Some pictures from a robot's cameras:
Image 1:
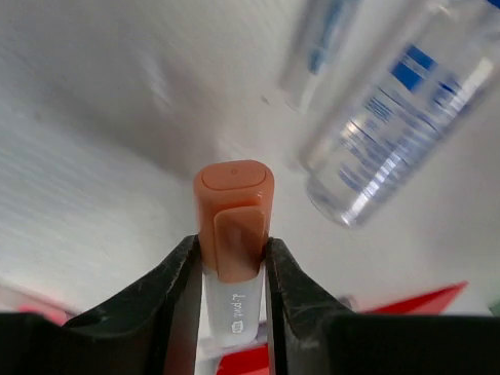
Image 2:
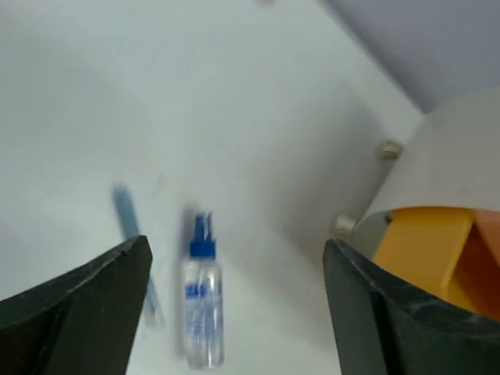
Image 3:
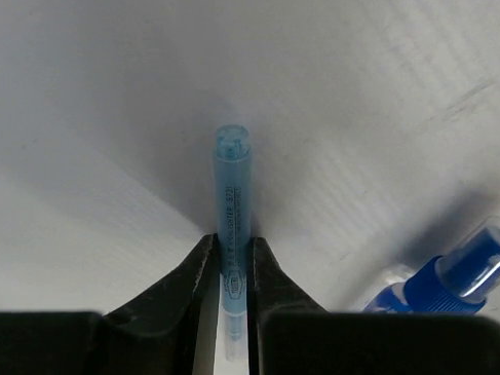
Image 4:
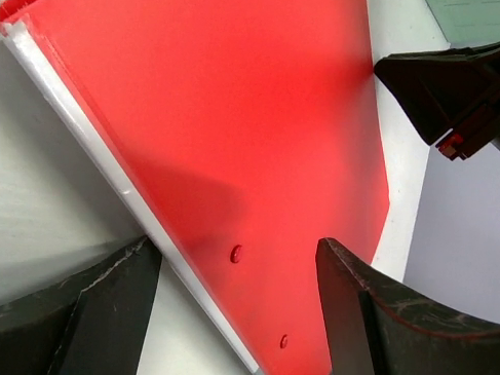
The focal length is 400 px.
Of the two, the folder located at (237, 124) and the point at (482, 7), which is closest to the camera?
The folder located at (237, 124).
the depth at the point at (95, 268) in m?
0.108 m.
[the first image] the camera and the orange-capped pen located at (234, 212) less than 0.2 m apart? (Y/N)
Y.
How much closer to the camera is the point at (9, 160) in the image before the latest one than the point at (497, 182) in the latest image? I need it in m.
0.487 m.
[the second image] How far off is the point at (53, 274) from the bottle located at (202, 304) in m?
0.123 m.
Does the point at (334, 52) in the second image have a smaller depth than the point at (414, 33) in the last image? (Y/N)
N.
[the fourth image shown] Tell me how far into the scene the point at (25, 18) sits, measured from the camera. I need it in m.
0.090 m.
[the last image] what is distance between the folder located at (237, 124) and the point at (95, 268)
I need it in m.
0.086 m.
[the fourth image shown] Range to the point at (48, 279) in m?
0.119 m.
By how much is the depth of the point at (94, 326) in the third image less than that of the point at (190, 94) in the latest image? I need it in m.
0.102 m.
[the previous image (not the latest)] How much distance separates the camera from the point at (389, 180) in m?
0.128 m.
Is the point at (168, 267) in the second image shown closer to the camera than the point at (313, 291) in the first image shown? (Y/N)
N.
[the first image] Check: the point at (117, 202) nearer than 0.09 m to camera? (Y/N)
N.
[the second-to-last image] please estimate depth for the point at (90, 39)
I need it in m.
0.104 m.
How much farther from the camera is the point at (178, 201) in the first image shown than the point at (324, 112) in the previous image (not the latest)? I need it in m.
0.055 m.
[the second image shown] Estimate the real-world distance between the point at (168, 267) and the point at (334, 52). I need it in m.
0.330 m.
